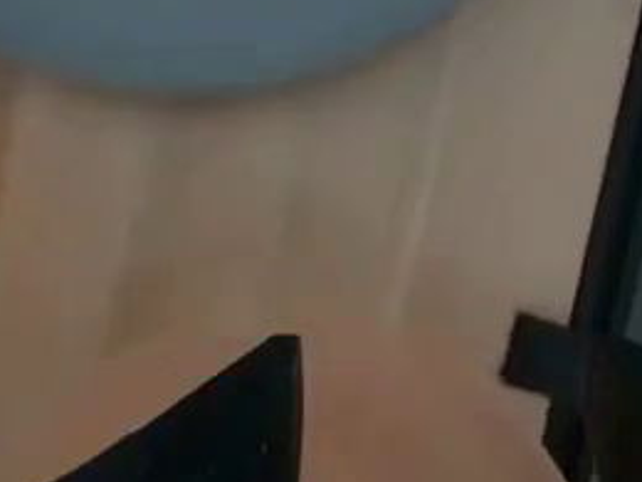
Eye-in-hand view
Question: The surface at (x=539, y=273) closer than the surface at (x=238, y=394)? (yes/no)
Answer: No

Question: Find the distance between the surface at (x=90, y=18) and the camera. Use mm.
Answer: About 265 millimeters

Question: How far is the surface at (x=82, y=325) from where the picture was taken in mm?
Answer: About 278 millimeters

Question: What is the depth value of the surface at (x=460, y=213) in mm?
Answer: About 282 millimeters

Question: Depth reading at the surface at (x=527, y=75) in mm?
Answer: About 280 millimeters

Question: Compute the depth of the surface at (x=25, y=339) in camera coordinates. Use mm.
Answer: About 277 millimeters

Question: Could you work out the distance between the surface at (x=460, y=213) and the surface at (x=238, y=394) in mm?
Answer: About 207 millimeters

